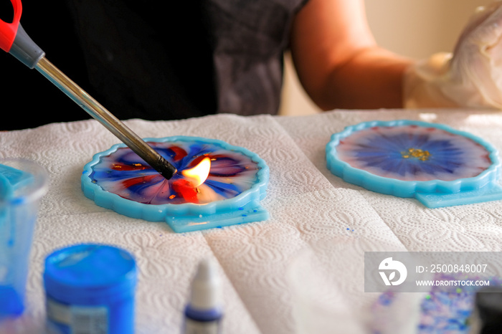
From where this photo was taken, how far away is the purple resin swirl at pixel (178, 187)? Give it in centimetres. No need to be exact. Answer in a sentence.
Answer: The depth of the purple resin swirl at pixel (178, 187) is 46 centimetres.
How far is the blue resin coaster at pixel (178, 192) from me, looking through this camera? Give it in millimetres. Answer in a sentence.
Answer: From the lens, the blue resin coaster at pixel (178, 192) is about 452 millimetres away.
